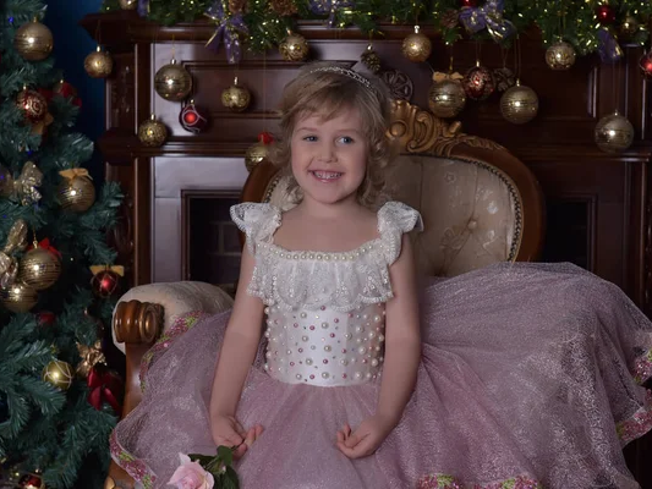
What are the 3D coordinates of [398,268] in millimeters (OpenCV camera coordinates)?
(161, 53, 2178)

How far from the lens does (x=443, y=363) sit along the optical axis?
217 cm

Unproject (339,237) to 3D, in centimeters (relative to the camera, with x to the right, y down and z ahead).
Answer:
(3, -2, 222)

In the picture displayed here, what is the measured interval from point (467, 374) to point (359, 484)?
1.47 ft

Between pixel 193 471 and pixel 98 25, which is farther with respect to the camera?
pixel 98 25

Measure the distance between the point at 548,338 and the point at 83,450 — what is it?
169cm

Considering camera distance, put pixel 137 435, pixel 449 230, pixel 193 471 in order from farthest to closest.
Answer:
pixel 449 230
pixel 137 435
pixel 193 471

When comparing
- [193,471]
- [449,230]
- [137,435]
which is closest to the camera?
[193,471]

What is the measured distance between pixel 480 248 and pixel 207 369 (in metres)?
1.06

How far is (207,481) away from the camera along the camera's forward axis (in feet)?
5.84

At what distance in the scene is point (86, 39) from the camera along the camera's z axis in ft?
12.4

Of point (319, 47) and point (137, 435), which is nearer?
point (137, 435)

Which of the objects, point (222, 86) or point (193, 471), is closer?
point (193, 471)

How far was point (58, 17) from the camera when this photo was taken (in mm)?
3751

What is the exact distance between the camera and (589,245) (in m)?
3.43

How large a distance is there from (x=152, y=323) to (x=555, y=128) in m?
1.63

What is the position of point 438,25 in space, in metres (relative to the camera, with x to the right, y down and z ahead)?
(0.36, -0.70, 3.13)

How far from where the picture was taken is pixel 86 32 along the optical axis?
12.3 ft

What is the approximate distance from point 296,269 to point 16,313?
1.32 m

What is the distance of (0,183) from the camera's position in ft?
9.90

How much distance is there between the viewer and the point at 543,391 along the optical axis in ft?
6.67

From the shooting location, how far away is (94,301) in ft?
11.2

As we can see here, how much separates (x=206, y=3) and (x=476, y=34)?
0.88 meters
